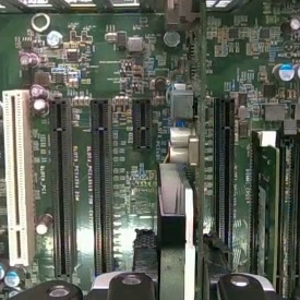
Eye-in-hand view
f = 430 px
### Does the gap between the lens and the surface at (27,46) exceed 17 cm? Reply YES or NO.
YES

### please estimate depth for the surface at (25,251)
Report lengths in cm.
21.6

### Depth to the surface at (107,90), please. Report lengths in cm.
21.5

